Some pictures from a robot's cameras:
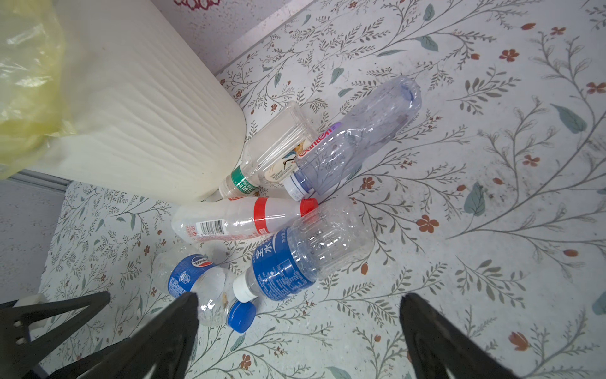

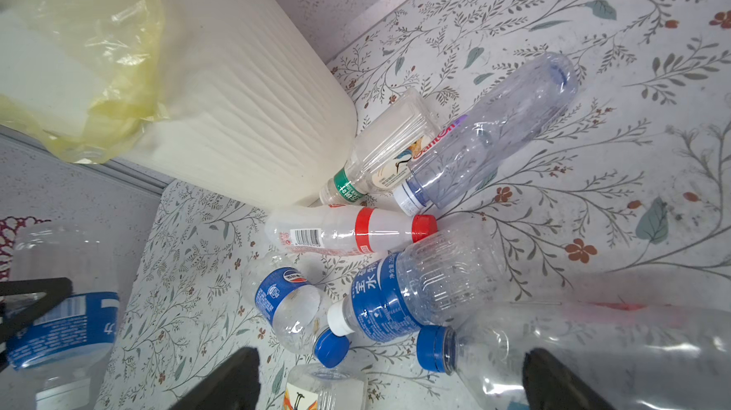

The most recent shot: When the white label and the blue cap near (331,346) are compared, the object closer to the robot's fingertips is the blue cap.
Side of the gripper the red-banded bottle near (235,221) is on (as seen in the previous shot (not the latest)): left
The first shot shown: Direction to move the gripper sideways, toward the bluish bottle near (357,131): right.
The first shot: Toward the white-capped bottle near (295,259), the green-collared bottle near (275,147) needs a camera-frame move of 28 mm right, 112 mm down and 62 mm back.
